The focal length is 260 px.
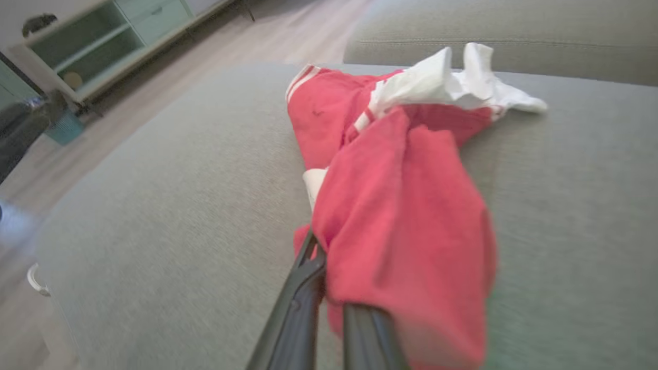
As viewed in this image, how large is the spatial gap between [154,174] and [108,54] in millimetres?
1983

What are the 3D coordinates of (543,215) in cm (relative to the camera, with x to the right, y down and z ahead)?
(13.8, 1.9, 16.3)

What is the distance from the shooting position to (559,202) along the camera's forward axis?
166 millimetres

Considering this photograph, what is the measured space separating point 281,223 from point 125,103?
6.725 feet

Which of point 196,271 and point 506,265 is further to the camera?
point 196,271

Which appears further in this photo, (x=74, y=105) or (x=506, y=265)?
(x=74, y=105)

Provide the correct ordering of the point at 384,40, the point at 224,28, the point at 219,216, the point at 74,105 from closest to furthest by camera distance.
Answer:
the point at 219,216 → the point at 384,40 → the point at 74,105 → the point at 224,28

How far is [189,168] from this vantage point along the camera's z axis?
313mm

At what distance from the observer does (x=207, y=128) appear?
367mm

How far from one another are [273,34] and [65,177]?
1414 mm

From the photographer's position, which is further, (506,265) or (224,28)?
(224,28)

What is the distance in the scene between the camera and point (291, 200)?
23.0cm

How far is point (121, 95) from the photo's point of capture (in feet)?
5.970

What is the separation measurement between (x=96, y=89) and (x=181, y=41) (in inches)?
35.60

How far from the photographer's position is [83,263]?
281mm

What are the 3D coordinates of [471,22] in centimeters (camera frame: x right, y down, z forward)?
(23.0, -26.3, 43.3)

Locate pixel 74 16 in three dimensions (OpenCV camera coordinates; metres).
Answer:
(-1.445, -0.965, 1.449)

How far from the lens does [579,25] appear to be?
36.1cm

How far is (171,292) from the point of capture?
21.3 centimetres

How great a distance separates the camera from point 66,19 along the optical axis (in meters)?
1.425

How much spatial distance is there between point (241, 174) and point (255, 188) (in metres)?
0.032

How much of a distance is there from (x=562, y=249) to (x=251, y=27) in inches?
89.33

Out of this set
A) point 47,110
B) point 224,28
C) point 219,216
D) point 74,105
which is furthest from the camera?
point 224,28
